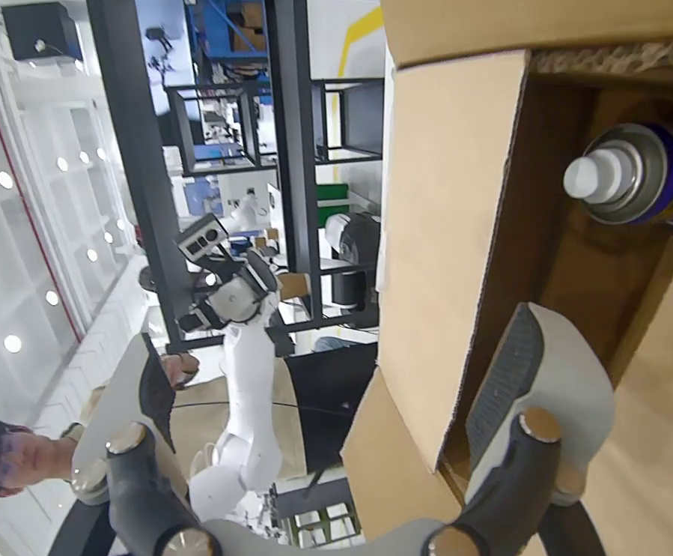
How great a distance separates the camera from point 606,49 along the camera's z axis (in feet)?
0.321

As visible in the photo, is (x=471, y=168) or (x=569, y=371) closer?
(x=569, y=371)

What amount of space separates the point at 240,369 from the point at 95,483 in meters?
0.561

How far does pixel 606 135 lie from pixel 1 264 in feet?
17.619

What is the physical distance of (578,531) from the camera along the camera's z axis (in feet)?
0.218

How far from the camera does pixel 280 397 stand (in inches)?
37.82

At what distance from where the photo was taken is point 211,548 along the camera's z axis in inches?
2.12

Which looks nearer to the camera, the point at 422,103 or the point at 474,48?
the point at 474,48

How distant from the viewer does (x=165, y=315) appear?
74.7 centimetres

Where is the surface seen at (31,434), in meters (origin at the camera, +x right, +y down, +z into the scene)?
(-0.790, 0.408, 0.892)

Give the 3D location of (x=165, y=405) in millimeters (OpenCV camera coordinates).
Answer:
(-47, 35, 98)

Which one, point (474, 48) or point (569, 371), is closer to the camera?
point (569, 371)

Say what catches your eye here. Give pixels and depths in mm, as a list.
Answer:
- spray can [627, 175]: 141 mm

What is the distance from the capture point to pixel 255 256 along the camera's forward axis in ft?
1.446

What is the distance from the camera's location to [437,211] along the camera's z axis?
0.175m

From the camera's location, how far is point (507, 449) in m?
0.069

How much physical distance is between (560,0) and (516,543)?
5.31 inches

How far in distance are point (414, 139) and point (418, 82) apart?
2.8 cm
